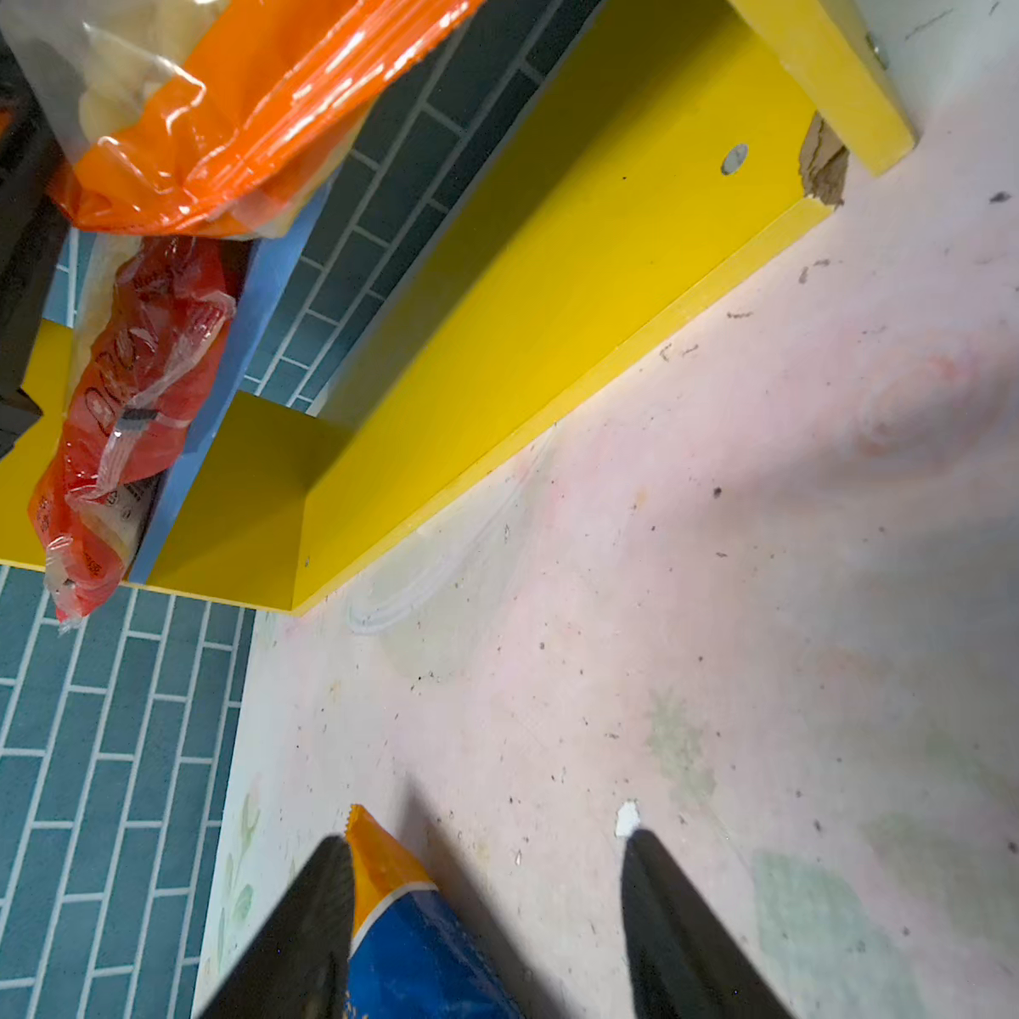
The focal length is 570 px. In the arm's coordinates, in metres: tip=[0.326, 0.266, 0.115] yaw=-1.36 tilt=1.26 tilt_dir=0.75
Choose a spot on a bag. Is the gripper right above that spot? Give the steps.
Bag: at (143, 387)
Going straight down, the gripper lands at: (817, 856)
Offset right in the image ≈ -0.134 m
Offset up in the image ≈ 0.158 m
Image right, in the arm's axes = (cos(yaw), sin(yaw)) = (cos(-1.36), sin(-1.36)) = (0.209, -0.978)
Image up, in the arm's axes = (-sin(yaw), cos(yaw)) = (0.978, 0.209)
Move = offset right × image right + offset up × image up = -0.134 × (0.209, -0.978) + 0.158 × (0.978, 0.209) = (0.127, 0.164) m
Goal = tip + move = (0.326, 0.266) + (0.127, 0.164) = (0.453, 0.430) m
Distance to move = √(0.127² + 0.164²) = 0.207 m
Lined up (within 0.02 m)? 0.207 ≥ 0.02, so no
